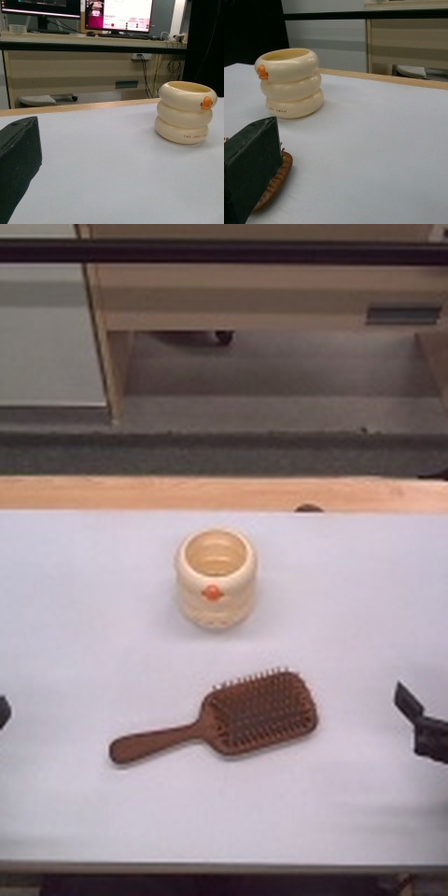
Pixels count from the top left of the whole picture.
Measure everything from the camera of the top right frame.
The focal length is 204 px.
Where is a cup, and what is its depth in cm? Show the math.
Location: (290, 82)
Opposite edges: (260, 87), (320, 79)
Size in pixels = √((320 - 260)² + (87 - 79)²) = 61 px
True size ≈ 9.6 cm
Distance from the camera = focal length · true size / size in pixels = 204 · 9.6 / 61 = 32.1 cm
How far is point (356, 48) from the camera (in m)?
1.54
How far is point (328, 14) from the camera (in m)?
1.19
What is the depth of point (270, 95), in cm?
31.9
